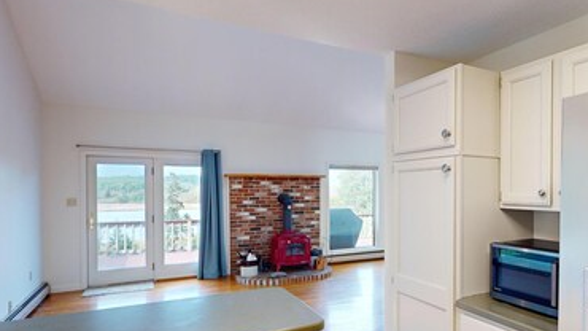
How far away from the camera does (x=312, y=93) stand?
5890 mm

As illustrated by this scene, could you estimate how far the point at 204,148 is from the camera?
644 centimetres

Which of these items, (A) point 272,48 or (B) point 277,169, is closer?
(A) point 272,48

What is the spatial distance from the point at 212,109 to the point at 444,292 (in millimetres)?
5021

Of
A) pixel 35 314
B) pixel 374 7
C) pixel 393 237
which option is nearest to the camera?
pixel 374 7

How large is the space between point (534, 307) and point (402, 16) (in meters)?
1.52

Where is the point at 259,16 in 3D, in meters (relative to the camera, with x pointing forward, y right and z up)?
(2.11, -0.15, 0.75)

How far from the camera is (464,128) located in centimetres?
184

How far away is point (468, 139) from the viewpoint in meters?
1.84

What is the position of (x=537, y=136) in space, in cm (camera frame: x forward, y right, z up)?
(169, 117, 14)

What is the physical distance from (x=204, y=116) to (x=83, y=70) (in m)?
1.65

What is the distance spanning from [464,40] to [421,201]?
38.1 inches

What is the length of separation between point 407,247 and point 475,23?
1.29m

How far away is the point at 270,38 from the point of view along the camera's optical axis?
4.80 metres

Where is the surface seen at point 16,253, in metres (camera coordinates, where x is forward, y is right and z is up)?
(4.54, -2.79, -0.94)

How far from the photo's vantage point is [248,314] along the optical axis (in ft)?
4.97

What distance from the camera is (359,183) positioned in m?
7.49

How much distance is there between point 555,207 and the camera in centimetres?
157

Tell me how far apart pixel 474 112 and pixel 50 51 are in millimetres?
4917

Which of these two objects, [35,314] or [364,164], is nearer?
[35,314]

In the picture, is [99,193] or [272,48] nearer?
[272,48]

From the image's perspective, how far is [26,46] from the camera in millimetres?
5021

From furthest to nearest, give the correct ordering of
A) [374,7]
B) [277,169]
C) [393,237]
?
1. [277,169]
2. [393,237]
3. [374,7]
